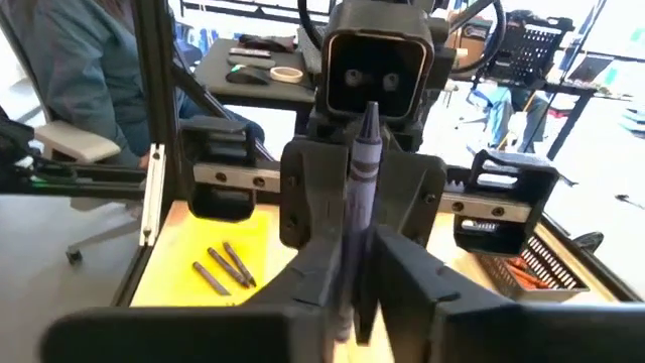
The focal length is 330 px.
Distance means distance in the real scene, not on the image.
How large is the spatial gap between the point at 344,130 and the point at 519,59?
240.4 centimetres

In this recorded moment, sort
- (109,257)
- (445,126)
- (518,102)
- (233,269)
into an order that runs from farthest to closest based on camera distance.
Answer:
(445,126)
(518,102)
(109,257)
(233,269)

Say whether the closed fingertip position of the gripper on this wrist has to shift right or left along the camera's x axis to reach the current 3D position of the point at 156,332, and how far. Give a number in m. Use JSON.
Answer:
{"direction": "left", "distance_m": 0.029}

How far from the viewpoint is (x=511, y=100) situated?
253.6cm

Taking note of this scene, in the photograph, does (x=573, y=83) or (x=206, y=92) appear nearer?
(x=206, y=92)

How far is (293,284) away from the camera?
6.5 centimetres

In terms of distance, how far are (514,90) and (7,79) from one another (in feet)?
12.694

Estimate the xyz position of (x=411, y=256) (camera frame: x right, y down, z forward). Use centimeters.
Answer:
(2.0, 1.8, 7.9)

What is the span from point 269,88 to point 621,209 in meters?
3.099

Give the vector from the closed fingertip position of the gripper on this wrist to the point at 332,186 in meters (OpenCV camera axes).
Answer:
(-0.009, -0.017, 0.032)

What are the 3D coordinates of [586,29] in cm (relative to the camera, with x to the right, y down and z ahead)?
(207.3, -122.7, 261.2)

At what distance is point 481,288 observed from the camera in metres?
0.065

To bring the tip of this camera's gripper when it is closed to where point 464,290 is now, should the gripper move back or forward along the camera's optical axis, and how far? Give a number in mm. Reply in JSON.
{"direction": "back", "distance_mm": 46}

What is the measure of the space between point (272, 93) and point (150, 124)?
0.484 m

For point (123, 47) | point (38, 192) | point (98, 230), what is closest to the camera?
point (38, 192)

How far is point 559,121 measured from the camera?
3.064 meters

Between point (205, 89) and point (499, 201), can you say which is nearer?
point (499, 201)

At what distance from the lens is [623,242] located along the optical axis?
224.6 cm

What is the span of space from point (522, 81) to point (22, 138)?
99.28 inches

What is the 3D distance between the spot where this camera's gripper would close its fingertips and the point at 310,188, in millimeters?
39

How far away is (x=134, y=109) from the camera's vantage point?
1.056 meters

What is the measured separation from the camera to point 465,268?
53.7 centimetres

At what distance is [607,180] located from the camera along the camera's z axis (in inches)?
119.08

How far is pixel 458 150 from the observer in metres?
2.926

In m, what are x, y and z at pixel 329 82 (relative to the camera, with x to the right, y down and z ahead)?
(0.000, -0.049, 0.162)

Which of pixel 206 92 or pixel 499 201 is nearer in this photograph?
pixel 499 201

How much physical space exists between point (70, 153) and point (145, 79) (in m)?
0.618
